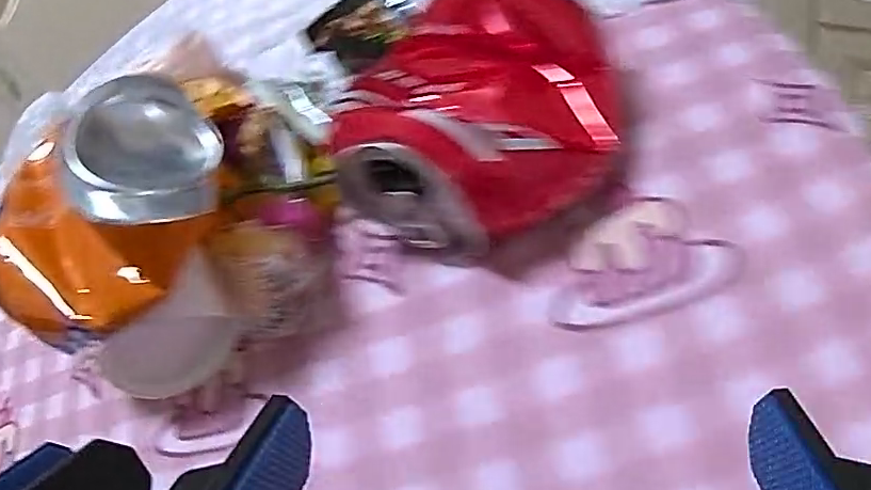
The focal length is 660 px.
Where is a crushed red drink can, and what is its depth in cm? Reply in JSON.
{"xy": [486, 119], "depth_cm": 18.9}
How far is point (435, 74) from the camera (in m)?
0.210
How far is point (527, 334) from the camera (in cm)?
19.0
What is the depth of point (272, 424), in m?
0.100
